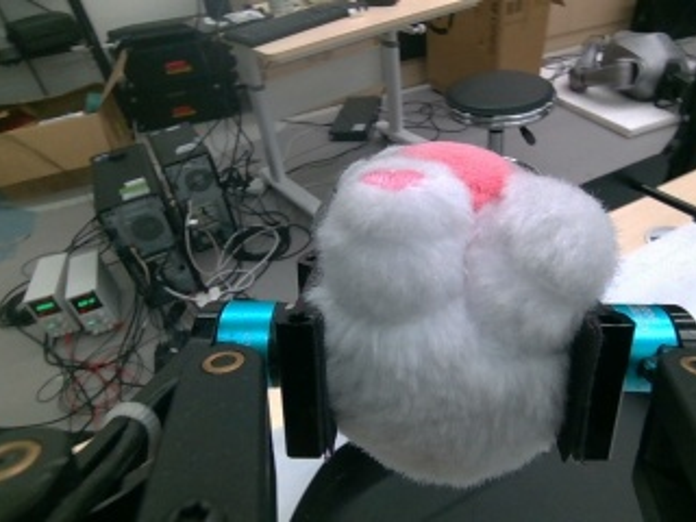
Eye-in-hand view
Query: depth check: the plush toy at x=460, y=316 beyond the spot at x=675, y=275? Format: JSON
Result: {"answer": false}
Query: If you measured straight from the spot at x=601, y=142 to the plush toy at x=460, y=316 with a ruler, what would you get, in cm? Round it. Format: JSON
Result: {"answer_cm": 220}
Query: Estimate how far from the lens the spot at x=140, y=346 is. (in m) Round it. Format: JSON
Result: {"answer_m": 1.38}
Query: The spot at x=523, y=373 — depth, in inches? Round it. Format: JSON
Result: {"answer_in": 3}
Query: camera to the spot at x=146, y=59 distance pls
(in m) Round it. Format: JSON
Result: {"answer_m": 2.36}
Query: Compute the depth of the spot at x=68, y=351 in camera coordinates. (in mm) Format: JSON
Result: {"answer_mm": 1415}
